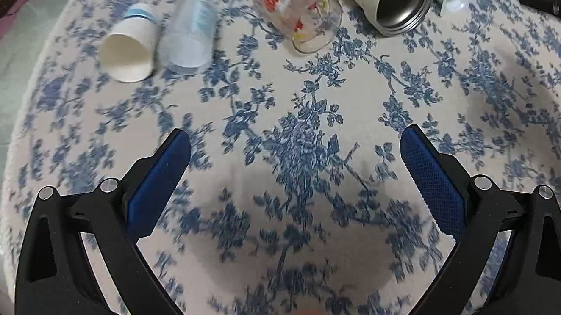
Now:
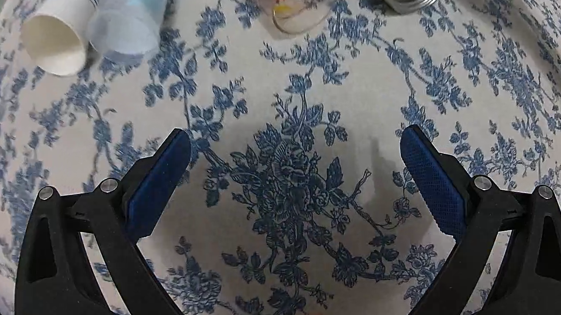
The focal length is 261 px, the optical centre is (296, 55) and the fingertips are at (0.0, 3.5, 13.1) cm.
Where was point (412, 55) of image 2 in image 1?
[395, 66]
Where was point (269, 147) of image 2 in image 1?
[289, 127]
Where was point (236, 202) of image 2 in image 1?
[265, 162]
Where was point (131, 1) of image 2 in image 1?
[193, 29]
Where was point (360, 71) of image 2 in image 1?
[354, 78]
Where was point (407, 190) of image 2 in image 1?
[386, 158]
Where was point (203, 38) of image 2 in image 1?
[242, 57]
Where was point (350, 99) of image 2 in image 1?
[346, 97]
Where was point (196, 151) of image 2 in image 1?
[239, 130]
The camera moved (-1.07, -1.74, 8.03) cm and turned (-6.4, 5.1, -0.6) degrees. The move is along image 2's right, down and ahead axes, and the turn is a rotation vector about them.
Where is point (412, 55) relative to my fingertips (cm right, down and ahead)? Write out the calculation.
Match in image 1: (395, 66)
Lens distortion: small
Without the rotation = (395, 66) rotated by (6.4, -5.1, 0.6) degrees = (369, 38)
Parallax in x = 369 - 412 = -43 px
Pixels from centre = 369 - 296 = 73 px
Depth = (focal length × move right - pixels from centre × move ahead) / parallax = (261 × (-1.07) - 73 × 8.03) / (-43) = (-279.27 - 586.19) / (-43) = -865.46 / (-43) = 20.1 cm
Right of the camera ≈ 9.6 cm
Down from the camera ≈ -0.1 cm
Offset = (right, down, depth) - fingertips = (9.6, -0.1, 20.1) - (0.0, 3.5, 13.1) = (9.6, -3.6, 7.0) cm
Between the fingers? no
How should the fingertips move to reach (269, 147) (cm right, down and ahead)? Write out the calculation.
Match in image 1: (289, 127)
Lens distortion: small
Without the rotation = (289, 127) rotated by (6.4, -5.1, 0.6) degrees = (265, 97)
Parallax in y = 97 - 147 = -50 px
Pixels from centre = 97 - 55 = 42 px
Depth = (focal length × move down - pixels from centre × move ahead) / parallax = (261 × (-1.74) - 42 × 8.03) / (-50) = (-454.14 - 337.26) / (-50) = -791.4 / (-50) = 15.8 cm
Right of the camera ≈ -1.7 cm
Down from the camera ≈ 5.8 cm
Offset = (right, down, depth) - fingertips = (-1.7, 5.8, 15.8) - (0.0, 3.5, 13.1) = (-1.7, 2.3, 2.7) cm
Between the fingers? no
